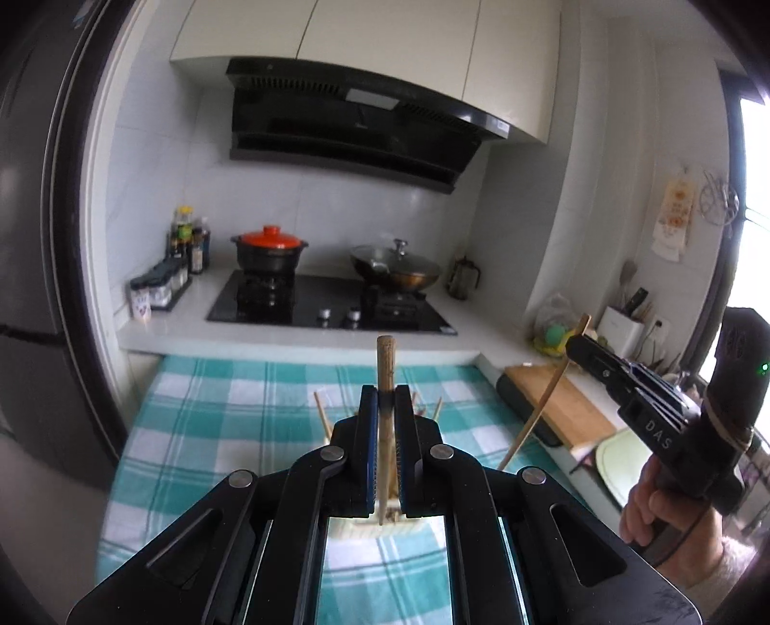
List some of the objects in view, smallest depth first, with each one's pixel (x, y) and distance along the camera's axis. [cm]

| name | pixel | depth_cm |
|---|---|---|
| wooden cutting board | [576, 422] | 57.3 |
| seasoning bottle | [141, 308] | 58.5 |
| seasoning bottle | [159, 281] | 63.9 |
| black range hood | [305, 112] | 77.4 |
| black pot with red lid | [269, 250] | 79.8 |
| seasoning bottle | [183, 268] | 80.3 |
| seasoning bottle | [174, 250] | 83.5 |
| seasoning bottle | [184, 218] | 87.1 |
| black gas stove | [297, 301] | 91.6 |
| clear plastic bag | [557, 309] | 92.5 |
| seasoning bottle | [196, 260] | 92.7 |
| metal kettle | [465, 276] | 126.3 |

